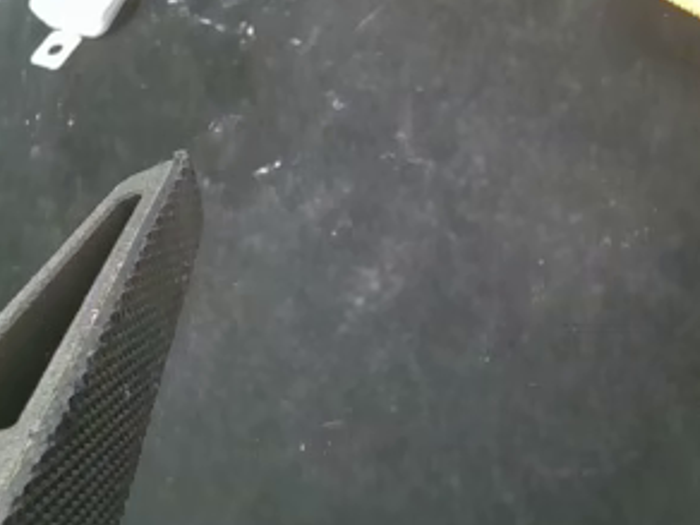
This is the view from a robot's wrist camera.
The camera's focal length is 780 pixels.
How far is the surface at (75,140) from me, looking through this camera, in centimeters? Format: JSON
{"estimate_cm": 33.3}
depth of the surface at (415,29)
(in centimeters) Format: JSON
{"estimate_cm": 30.0}
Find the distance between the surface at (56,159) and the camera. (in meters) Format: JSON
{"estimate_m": 0.333}
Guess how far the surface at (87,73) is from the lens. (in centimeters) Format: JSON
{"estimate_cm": 34.5}
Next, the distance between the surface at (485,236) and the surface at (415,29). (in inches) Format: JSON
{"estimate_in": 3.6}
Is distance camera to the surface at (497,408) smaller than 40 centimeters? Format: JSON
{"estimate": true}
